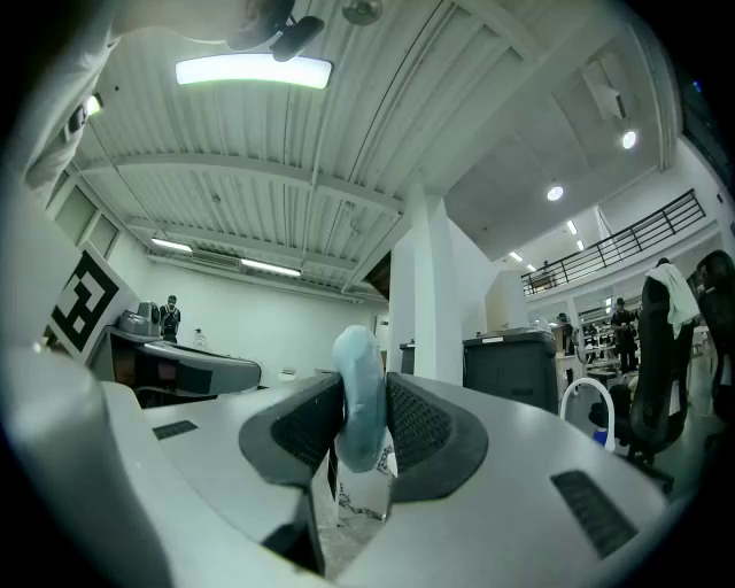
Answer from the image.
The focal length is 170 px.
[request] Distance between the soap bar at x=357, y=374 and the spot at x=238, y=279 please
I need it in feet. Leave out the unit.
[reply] 16.2
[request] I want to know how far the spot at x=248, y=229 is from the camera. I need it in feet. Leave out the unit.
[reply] 8.4
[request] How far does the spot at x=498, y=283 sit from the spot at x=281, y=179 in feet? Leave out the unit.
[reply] 9.1
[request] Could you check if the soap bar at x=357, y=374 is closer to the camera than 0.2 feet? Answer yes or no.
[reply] no
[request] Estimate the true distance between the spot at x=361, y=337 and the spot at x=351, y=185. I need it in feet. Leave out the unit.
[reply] 6.6
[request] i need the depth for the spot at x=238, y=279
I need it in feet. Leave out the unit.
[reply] 12.5
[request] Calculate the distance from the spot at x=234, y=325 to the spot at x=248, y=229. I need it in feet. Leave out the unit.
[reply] 7.9
